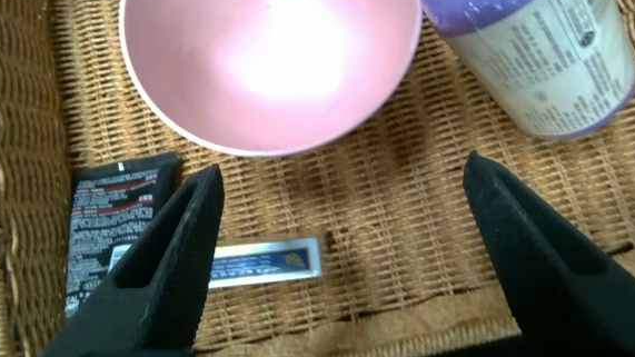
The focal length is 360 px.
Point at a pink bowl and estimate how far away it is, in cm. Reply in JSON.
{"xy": [268, 62], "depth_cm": 24.1}
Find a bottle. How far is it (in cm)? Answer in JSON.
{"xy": [537, 35], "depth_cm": 14.4}
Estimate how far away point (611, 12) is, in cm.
15.2
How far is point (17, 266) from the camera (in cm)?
18.9
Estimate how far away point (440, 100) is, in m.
0.236
